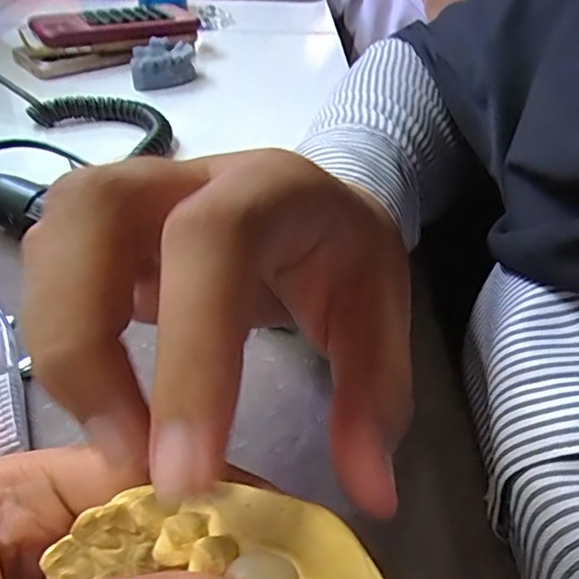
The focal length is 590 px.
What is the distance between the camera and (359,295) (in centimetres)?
14.5

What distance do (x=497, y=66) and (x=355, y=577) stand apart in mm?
248

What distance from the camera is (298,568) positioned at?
9.6 cm

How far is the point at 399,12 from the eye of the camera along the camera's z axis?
97.4 cm

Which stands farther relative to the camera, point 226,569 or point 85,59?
point 85,59

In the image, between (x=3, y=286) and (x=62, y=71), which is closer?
(x=3, y=286)

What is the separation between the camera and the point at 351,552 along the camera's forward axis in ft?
0.324

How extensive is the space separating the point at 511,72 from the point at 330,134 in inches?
3.72

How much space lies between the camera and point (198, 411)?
87 millimetres

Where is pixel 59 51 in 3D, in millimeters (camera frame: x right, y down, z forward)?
(-201, -209, 499)

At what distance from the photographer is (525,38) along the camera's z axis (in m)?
0.267

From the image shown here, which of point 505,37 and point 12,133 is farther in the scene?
point 12,133

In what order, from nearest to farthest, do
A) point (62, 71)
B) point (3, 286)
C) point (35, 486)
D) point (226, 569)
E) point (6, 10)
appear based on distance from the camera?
point (226, 569), point (35, 486), point (3, 286), point (62, 71), point (6, 10)

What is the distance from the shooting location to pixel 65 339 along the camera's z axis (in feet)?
0.306

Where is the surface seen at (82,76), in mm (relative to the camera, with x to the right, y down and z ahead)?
(-182, -188, 504)

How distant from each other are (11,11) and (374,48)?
0.518 m

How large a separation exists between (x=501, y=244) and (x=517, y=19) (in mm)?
126

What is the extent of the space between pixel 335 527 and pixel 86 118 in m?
0.398

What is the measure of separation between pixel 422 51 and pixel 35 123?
27.5cm

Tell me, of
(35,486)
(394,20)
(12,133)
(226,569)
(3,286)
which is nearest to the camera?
(226,569)

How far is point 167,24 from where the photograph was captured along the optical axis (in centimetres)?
53.7

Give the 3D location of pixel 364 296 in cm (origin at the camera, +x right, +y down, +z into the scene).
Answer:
(1.8, 0.2, 14.5)

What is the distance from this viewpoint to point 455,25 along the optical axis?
309 millimetres
